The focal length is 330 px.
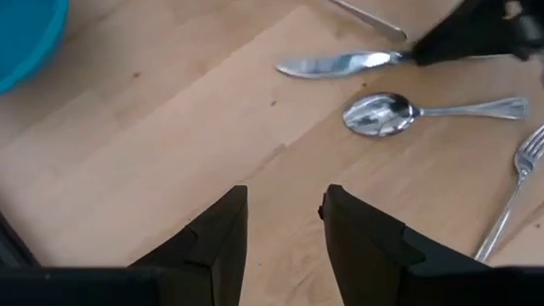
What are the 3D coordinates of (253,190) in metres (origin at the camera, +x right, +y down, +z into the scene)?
(-0.016, 0.032, 0.277)

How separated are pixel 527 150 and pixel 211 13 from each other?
12.59 inches

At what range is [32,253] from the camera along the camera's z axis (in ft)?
0.813

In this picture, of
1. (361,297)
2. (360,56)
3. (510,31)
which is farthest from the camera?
(360,56)

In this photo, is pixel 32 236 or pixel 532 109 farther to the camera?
pixel 532 109

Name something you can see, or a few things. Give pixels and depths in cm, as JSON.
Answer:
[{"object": "knife", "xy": [336, 63], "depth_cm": 29.5}]

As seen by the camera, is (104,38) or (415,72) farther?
(415,72)

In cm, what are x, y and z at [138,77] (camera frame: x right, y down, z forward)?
(-11.3, -6.5, 27.0)

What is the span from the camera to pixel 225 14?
28.5 cm

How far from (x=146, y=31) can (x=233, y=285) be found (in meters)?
0.258

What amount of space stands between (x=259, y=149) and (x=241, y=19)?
4.61 inches

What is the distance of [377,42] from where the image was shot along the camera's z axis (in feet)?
0.994

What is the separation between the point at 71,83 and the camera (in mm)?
262

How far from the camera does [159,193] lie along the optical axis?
26.6 centimetres

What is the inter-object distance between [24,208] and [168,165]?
0.117 m

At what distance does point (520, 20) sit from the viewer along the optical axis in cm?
22.9

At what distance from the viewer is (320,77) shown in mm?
293

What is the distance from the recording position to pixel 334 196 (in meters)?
0.100
